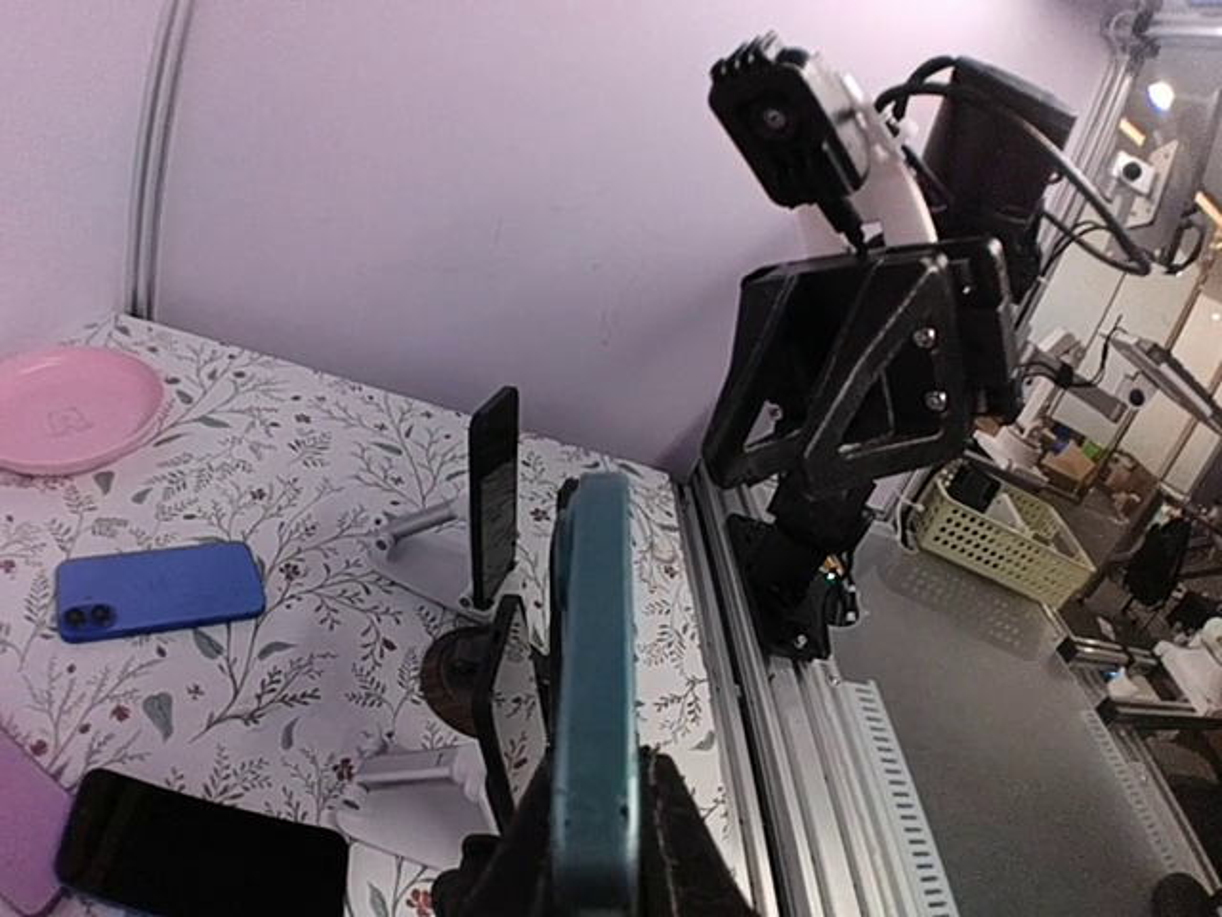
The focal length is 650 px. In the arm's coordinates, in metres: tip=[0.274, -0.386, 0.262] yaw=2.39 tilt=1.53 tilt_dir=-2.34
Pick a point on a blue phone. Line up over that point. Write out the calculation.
Blue phone: pixel (111, 597)
Going straight down, the gripper lands: below the picture
Error right in the picture ≈ -0.255 m
Error up in the picture ≈ 0.188 m
Picture right, in the arm's axes = (cos(yaw), sin(yaw)) = (cos(2.39), sin(2.39)) = (-0.731, 0.683)
Picture up, in the arm's axes = (-sin(yaw), cos(yaw)) = (-0.683, -0.731)
Move = error right · picture right + error up · picture up = -0.255 · (-0.731, 0.683) + 0.188 · (-0.683, -0.731) = (0.058, -0.312) m
Target = tip + move = (0.274, -0.386) + (0.058, -0.312) = (0.332, -0.698) m
Distance to move = √(0.058² + (-0.312)²) = 0.317 m
Lined up already (within 0.02 m)? 0.317 ≥ 0.02, so no
